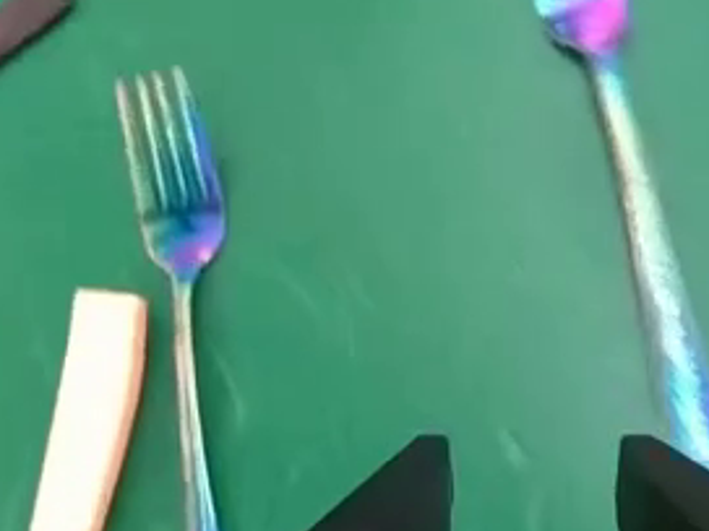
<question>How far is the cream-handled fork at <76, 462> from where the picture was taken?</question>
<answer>It's about 22.2 centimeters away.</answer>
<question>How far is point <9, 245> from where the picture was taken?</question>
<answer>It's about 26.1 centimeters away.</answer>
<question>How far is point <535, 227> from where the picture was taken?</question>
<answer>It's about 23.3 centimeters away.</answer>
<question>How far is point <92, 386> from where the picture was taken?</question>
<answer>It's about 22.8 centimeters away.</answer>
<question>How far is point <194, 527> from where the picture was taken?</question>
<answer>It's about 21.9 centimeters away.</answer>
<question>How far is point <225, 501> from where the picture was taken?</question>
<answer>It's about 22.2 centimeters away.</answer>
